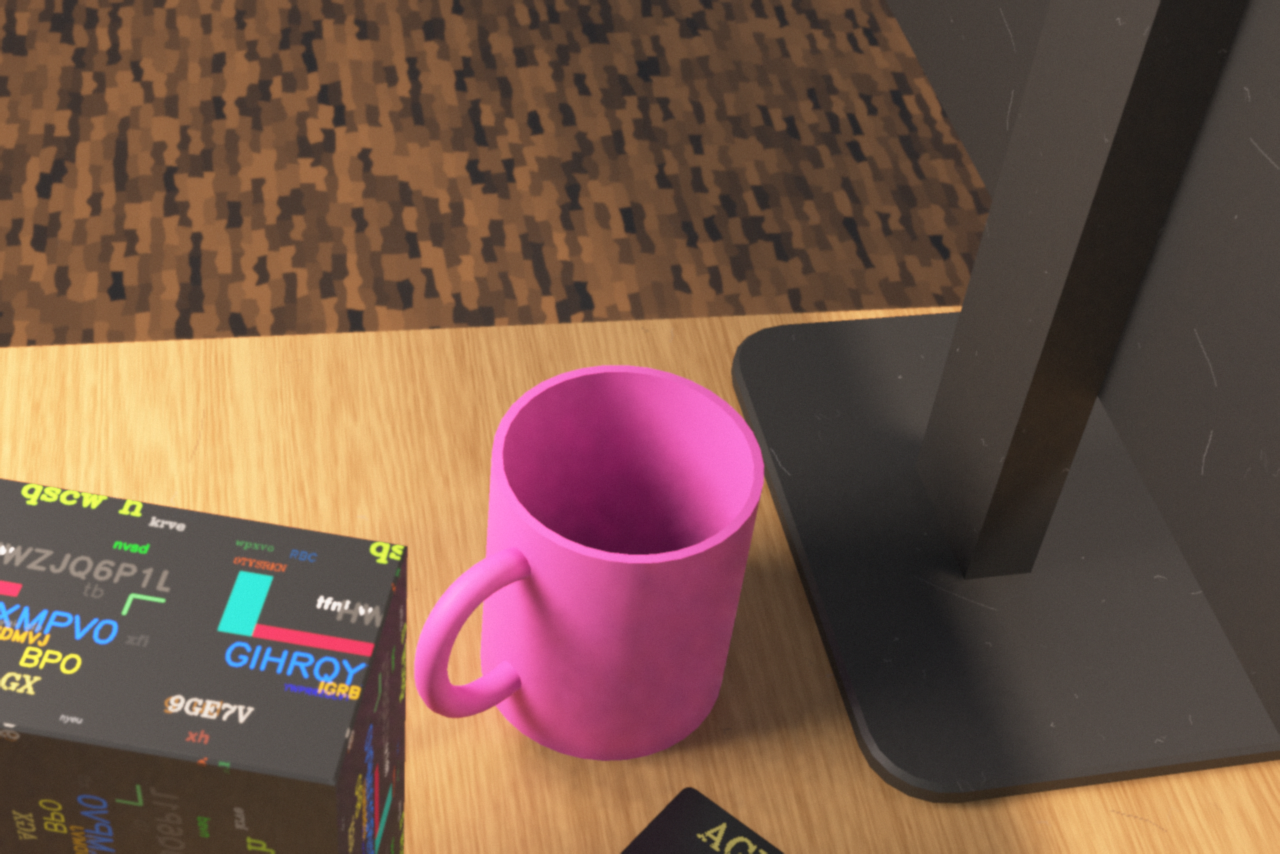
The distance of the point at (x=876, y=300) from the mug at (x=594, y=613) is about 1.65 metres.
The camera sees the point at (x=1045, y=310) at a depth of 0.57 metres.
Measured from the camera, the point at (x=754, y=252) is 2.20 metres away.
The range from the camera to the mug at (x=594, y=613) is 0.55 metres.
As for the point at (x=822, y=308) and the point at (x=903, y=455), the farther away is the point at (x=822, y=308).
